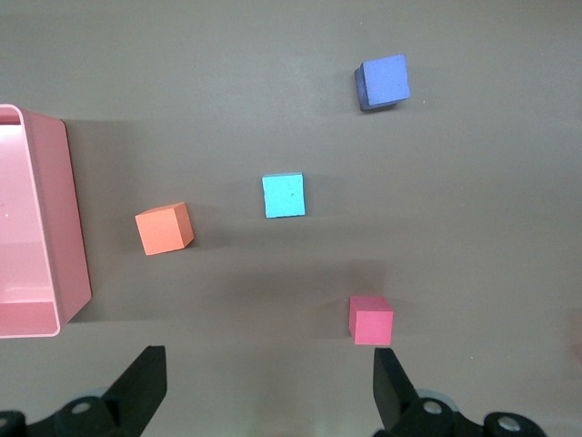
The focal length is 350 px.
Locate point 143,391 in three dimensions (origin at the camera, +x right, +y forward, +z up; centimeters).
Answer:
(-5.5, 12.7, -6.1)

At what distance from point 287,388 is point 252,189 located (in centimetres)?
36.9

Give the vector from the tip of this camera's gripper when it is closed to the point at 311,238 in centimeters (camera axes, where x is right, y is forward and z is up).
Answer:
(4.0, 42.4, 3.6)

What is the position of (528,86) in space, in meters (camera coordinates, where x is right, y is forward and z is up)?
(0.366, 0.544, 0.212)

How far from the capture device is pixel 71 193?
549 mm

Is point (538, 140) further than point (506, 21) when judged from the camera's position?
Yes

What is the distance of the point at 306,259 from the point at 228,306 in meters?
0.157

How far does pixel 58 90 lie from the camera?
53.4 centimetres

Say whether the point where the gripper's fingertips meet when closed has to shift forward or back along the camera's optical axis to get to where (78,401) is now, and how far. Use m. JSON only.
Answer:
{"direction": "back", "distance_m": 0.059}

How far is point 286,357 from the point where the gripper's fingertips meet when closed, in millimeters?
501

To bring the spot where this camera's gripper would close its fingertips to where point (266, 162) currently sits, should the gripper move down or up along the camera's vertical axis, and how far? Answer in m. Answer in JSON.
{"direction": "up", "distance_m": 0.157}

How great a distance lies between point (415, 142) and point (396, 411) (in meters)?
0.506

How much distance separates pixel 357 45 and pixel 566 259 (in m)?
0.504

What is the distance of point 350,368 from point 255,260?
0.867 feet

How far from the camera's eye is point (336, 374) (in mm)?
640

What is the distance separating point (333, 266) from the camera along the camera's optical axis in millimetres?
599

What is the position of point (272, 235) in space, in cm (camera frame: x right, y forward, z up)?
(-3.6, 58.6, -2.1)

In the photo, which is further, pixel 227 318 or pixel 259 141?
pixel 227 318

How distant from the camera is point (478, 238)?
0.593 m

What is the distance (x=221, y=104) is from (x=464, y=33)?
383mm

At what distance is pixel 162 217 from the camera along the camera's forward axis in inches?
20.32

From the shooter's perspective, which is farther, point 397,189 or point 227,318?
point 227,318

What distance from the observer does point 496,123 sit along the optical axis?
554mm

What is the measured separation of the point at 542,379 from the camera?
64.9 cm

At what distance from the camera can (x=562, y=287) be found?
613mm
